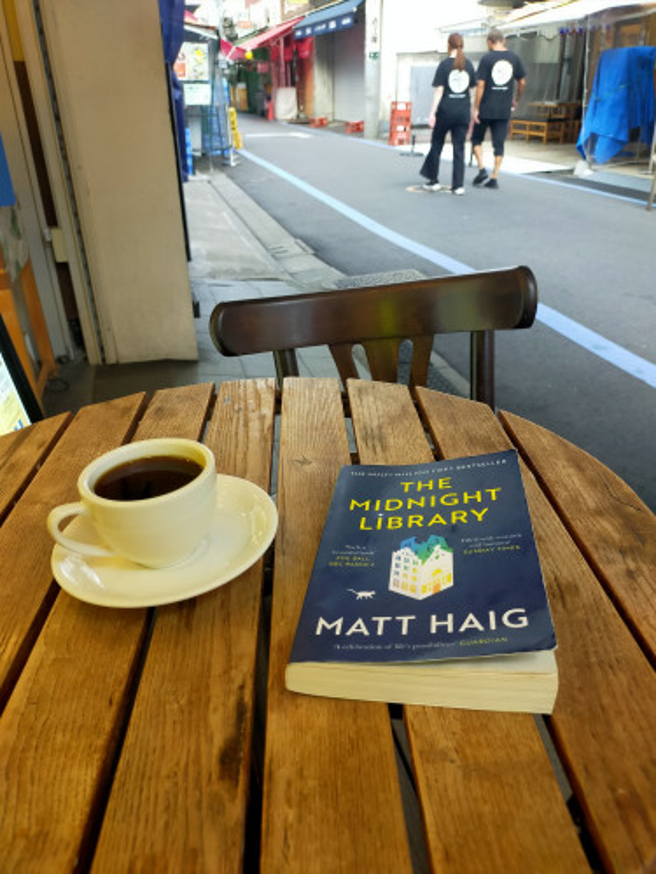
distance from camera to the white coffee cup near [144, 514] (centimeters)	54.9
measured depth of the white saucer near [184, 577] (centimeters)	59.2
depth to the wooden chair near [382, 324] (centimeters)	102.0
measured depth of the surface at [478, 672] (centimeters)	51.4
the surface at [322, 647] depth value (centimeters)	53.9
